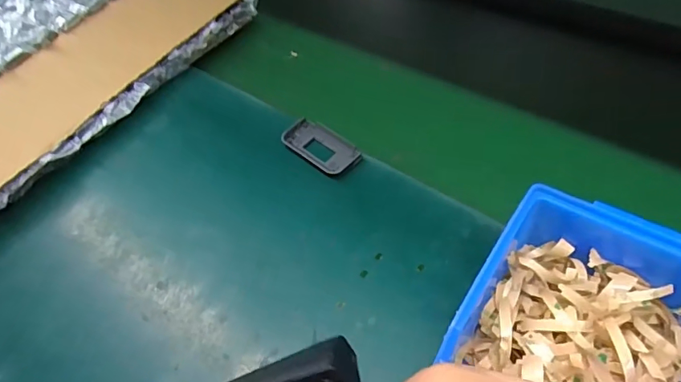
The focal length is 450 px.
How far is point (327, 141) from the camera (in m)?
0.40
